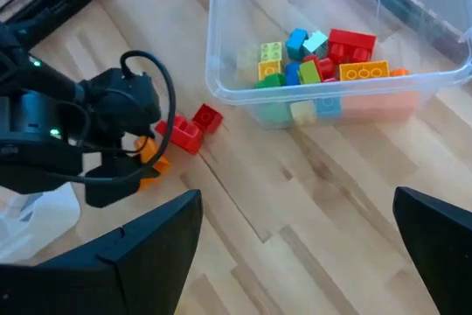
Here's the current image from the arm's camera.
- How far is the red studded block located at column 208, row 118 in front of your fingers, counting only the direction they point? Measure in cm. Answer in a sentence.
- Moving straight along its axis, the tool tip reaches the level of the red studded block located at column 208, row 118 after 31.2 cm.
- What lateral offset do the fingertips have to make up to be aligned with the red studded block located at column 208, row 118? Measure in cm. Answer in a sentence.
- Centering the tool tip on the red studded block located at column 208, row 118 calls for a sideways translation of 11.3 cm left.
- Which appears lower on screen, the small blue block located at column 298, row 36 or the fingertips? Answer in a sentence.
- In the photo, the fingertips appear lower than the small blue block located at column 298, row 36.
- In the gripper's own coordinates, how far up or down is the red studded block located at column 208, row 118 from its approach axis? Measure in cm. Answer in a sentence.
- For the arm to point straight at the red studded block located at column 208, row 118, its up/down shift in the gripper's own frame is 3.7 cm down.
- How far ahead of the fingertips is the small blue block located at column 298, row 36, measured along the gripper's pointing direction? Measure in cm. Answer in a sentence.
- Projected onto the approach axis, the distance from the fingertips to the small blue block located at column 298, row 36 comes to 34.2 cm.
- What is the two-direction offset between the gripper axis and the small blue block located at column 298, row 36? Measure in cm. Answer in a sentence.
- To center the small blue block located at column 298, row 36 on the tool axis, the gripper moves 1.8 cm right and 7.5 cm up.
